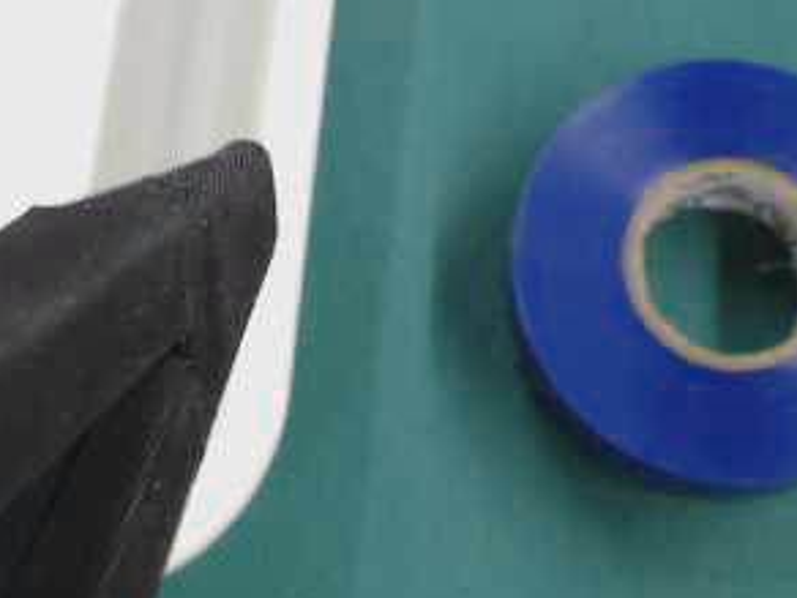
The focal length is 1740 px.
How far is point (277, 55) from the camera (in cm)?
26.9
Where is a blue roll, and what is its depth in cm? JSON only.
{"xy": [724, 135], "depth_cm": 30.2}
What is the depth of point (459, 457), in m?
0.294
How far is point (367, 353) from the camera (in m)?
0.298
